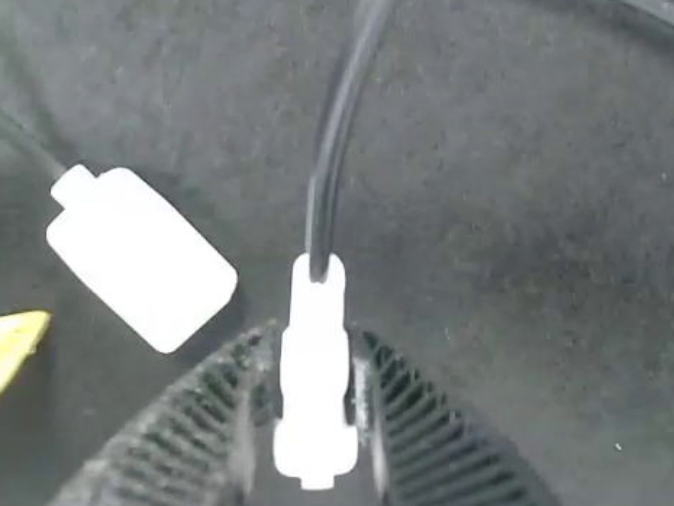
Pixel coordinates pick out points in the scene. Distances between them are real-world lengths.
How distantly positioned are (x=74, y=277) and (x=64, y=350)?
0.084ft

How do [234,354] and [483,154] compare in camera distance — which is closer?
[234,354]

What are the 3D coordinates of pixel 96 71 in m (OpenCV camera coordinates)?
(-0.071, -0.053, 0.197)

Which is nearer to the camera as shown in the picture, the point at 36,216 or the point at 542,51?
the point at 542,51

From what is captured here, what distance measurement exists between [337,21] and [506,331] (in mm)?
106

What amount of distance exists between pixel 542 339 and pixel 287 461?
0.11 meters

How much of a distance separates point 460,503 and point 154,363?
152 mm

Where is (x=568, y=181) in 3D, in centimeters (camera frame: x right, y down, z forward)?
(6.8, -2.1, 19.3)

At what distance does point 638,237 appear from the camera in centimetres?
19.5

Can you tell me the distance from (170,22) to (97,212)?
2.29 inches

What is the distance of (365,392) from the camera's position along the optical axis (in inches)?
4.44

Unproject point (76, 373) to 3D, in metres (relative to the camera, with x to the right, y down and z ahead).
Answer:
(-0.087, 0.040, 0.220)

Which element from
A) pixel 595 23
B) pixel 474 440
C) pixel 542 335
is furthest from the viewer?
pixel 542 335

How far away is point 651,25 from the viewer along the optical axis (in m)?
0.18

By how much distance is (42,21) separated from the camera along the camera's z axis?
0.638 ft

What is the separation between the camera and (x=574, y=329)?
203mm

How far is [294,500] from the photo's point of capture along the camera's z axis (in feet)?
0.74

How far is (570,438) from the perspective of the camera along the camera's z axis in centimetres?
21.2

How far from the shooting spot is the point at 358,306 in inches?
8.16

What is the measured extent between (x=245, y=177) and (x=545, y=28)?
96 millimetres

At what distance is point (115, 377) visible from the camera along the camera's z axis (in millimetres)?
220

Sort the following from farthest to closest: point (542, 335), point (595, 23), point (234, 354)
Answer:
point (542, 335), point (595, 23), point (234, 354)

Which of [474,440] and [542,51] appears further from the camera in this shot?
[542,51]
